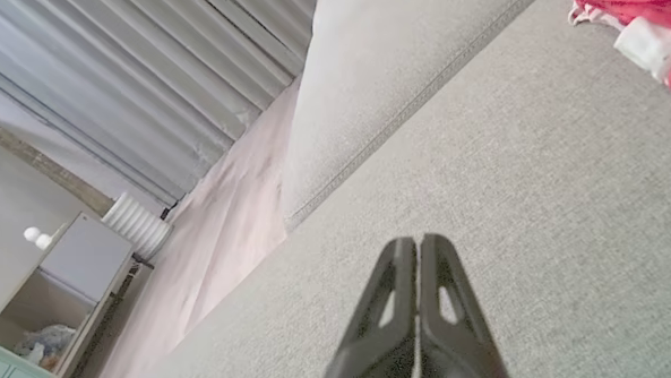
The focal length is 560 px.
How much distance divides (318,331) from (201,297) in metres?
1.906

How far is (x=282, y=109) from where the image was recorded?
345.3 cm

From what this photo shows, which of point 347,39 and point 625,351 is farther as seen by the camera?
point 347,39

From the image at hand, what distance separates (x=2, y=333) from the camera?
2.735 meters

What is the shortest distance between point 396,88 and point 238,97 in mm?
3473

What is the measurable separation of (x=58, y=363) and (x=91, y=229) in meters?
0.822

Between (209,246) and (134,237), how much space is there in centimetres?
113.1

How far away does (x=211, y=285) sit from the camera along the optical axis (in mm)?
2138

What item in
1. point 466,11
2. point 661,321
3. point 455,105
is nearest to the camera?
point 661,321

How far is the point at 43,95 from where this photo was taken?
13.161 feet

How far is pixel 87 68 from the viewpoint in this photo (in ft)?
12.906

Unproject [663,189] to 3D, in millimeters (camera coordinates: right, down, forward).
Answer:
(118, 0, 187)

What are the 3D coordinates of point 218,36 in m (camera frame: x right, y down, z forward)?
(-0.751, -0.995, 3.830)

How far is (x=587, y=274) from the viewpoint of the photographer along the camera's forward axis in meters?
0.191

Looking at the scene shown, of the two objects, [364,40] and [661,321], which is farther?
[364,40]

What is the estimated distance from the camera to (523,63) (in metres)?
0.339

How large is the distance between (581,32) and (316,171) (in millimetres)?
426

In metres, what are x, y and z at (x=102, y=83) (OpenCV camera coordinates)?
(-1.536, -0.701, 3.974)

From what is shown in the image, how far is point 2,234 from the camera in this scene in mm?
3122

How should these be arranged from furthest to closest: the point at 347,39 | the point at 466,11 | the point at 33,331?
the point at 33,331
the point at 347,39
the point at 466,11

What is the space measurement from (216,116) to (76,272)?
1550mm

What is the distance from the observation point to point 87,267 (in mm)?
2957

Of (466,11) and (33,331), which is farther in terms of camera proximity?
(33,331)
